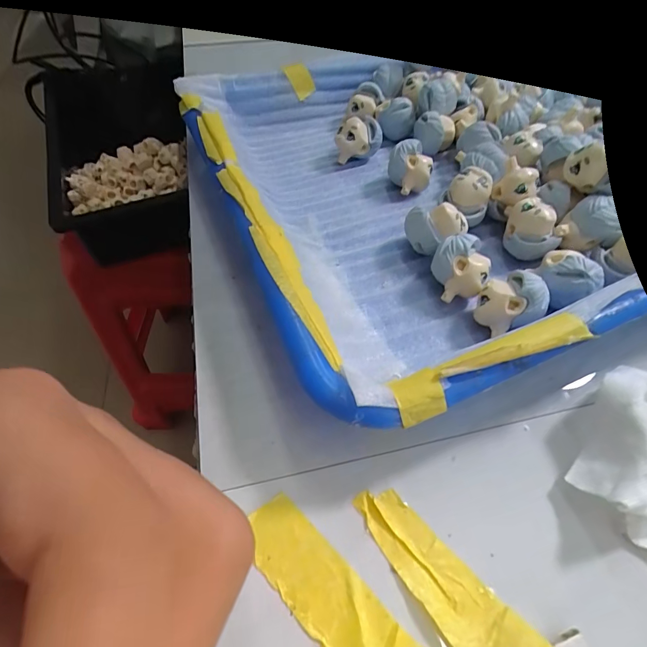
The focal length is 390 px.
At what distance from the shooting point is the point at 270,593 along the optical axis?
0.369 feet

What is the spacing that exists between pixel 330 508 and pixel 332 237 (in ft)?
0.416

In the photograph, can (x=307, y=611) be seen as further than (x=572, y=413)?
No

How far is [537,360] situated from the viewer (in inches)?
5.06

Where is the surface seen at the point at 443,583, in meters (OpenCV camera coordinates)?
(0.036, 0.077, 0.115)

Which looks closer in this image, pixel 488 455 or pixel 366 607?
pixel 366 607

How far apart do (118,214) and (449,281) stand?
0.477 metres

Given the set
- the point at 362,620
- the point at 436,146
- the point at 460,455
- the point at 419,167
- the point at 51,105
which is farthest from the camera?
the point at 51,105

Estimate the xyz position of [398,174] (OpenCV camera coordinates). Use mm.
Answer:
(43, -84, 219)

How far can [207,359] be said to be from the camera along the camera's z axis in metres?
0.157

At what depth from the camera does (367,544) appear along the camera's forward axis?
12.1 cm

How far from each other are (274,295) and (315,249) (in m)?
0.051

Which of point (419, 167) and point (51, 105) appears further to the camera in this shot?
point (51, 105)

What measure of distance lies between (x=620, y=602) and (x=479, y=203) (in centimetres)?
16.2

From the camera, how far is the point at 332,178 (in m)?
0.234

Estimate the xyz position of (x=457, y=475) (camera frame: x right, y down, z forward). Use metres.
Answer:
(0.046, 0.052, 0.134)

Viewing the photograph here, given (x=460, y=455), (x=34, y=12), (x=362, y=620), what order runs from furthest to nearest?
(x=34, y=12) > (x=460, y=455) > (x=362, y=620)

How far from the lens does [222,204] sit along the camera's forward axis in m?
0.186

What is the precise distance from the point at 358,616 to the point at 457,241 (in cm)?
13.9

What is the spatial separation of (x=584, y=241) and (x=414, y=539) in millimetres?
152

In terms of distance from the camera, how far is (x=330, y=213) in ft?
0.688

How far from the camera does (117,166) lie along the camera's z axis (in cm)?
52.7

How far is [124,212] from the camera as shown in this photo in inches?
19.51
